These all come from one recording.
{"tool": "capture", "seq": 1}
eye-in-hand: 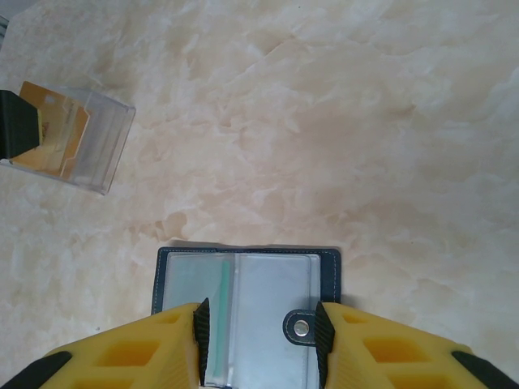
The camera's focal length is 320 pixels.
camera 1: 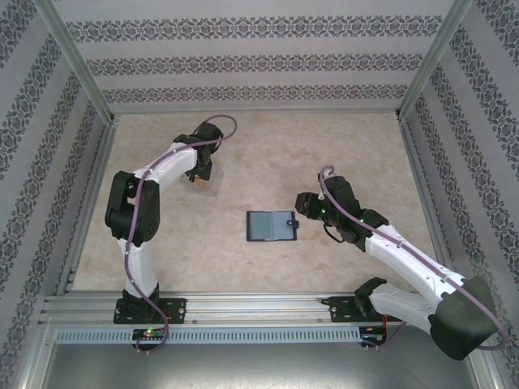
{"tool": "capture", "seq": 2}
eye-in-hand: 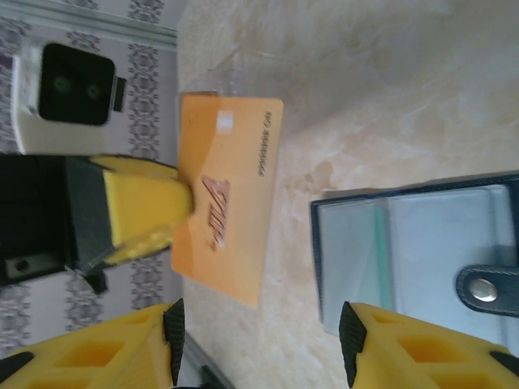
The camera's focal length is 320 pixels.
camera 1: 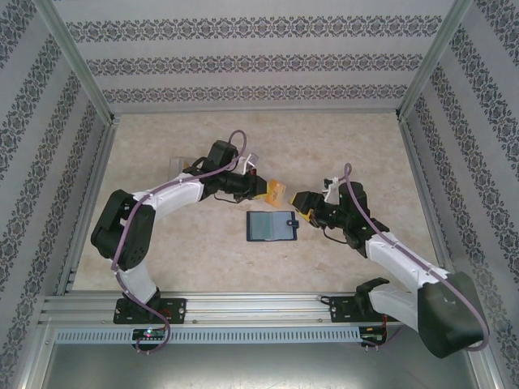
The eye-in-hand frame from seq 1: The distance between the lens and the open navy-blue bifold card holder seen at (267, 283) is 9 inches.
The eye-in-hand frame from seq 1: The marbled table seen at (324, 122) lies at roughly 10 inches from the camera.
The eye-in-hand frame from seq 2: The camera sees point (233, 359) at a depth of 18 inches.
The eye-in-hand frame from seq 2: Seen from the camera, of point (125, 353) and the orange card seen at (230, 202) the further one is the orange card seen at (230, 202).
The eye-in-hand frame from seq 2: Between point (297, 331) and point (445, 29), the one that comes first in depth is point (445, 29).
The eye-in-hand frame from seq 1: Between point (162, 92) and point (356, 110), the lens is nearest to point (356, 110).
